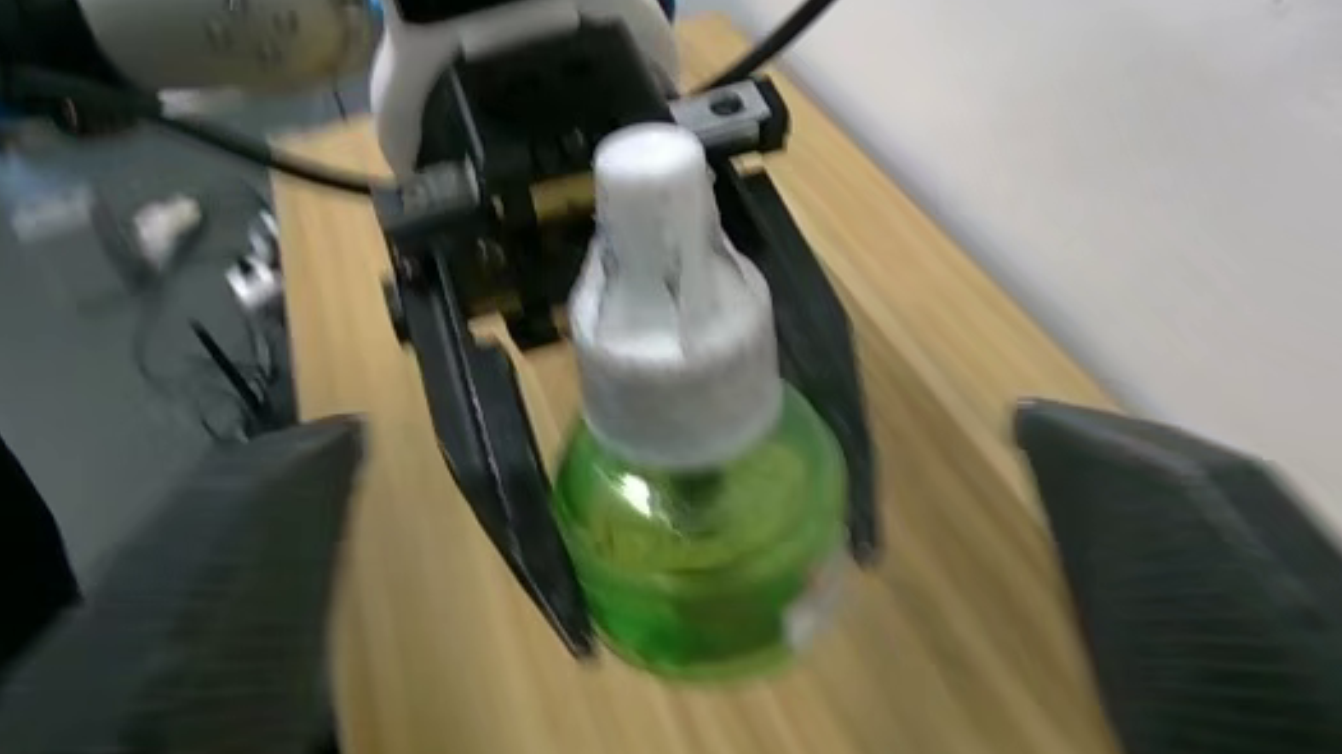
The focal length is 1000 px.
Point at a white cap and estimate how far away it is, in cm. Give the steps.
Pixel: (671, 310)
Edges: (568, 309), (769, 287)
Span in pixels = √((769 − 568)² + (309 − 287)²) = 202 px
Physical span ≈ 2.6 cm
Distance from the camera = focal length × physical span ÷ span in pixels = 1000 × 2.6 ÷ 202 = 12.9 cm
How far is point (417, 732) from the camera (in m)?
0.323
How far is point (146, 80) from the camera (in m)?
0.257
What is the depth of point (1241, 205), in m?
0.347
